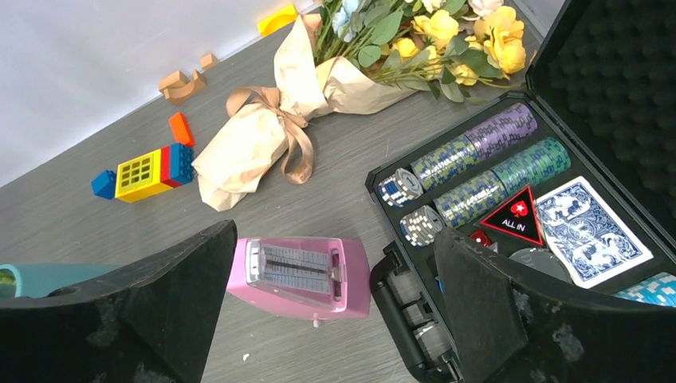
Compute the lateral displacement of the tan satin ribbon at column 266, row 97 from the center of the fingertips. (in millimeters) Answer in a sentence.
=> The lateral offset of the tan satin ribbon at column 266, row 97 from the gripper fingertips is 106 mm to the left.
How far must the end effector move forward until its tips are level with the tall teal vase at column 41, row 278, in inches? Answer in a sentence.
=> The approach-axis offset between the TCP and the tall teal vase at column 41, row 278 is 2.6 in.
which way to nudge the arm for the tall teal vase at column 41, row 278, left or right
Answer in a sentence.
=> To grasp the tall teal vase at column 41, row 278, the jaws have to slide left.
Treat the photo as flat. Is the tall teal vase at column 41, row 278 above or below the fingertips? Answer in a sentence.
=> The tall teal vase at column 41, row 278 appears below the fingertips in the photo.
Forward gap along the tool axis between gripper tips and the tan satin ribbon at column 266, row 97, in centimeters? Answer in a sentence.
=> Along the tool axis, the tan satin ribbon at column 266, row 97 sits beyond the tool tip by 34.6 cm.
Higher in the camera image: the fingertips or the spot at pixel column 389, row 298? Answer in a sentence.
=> The fingertips are higher in the camera image.
